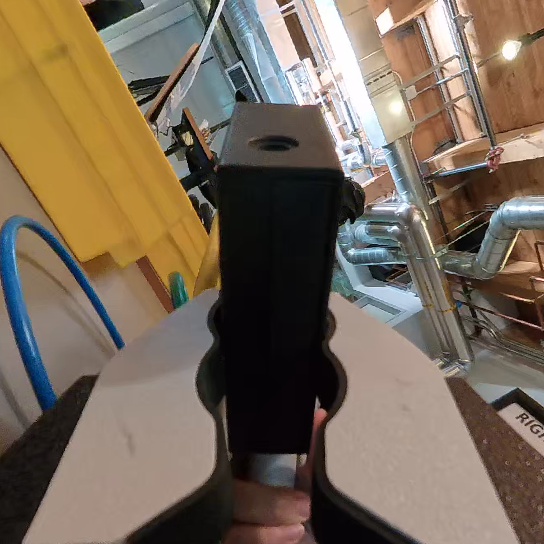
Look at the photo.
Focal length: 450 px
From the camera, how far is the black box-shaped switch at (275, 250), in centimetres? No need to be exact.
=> The black box-shaped switch at (275, 250) sits about 10 centimetres away.
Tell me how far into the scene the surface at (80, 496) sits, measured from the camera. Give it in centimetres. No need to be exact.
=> About 6 centimetres.
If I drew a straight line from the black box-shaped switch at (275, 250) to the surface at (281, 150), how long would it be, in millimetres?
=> Estimated: 21 millimetres.
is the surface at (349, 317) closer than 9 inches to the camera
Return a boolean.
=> true
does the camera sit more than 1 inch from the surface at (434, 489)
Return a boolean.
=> true
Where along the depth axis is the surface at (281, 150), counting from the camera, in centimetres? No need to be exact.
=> The camera is 10 centimetres from the surface at (281, 150).
